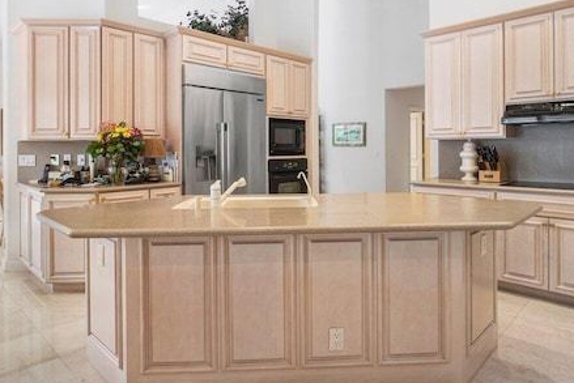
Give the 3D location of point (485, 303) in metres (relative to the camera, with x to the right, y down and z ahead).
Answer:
(1.11, 0.63, 2.42)

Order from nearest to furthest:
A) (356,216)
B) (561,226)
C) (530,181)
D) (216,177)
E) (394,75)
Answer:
(356,216) < (561,226) < (530,181) < (216,177) < (394,75)

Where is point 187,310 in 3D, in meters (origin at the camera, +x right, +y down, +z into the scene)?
(-0.46, 0.56, 2.15)

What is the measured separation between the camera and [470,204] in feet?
7.95

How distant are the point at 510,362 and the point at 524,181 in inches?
79.9

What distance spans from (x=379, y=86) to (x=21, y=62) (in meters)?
4.63

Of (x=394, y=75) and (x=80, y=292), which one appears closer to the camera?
(x=80, y=292)

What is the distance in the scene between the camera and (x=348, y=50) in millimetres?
7101

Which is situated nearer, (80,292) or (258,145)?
(80,292)

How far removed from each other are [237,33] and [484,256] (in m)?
4.22

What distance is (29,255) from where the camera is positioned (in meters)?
4.32

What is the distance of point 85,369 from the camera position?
2.54 metres

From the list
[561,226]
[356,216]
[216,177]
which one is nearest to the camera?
[356,216]

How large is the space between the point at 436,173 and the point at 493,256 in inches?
85.9

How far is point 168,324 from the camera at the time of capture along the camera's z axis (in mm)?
2157

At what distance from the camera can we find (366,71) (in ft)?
22.4

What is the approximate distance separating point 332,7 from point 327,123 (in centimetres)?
200

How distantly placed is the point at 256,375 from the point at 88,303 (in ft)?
3.45

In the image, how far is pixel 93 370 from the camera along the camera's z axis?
99.2 inches

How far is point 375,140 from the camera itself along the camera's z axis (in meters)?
6.77

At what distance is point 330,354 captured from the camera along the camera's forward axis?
218cm

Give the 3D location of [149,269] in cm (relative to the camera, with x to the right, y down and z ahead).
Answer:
(-63, 36, 212)

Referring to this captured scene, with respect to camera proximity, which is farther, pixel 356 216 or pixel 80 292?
pixel 80 292
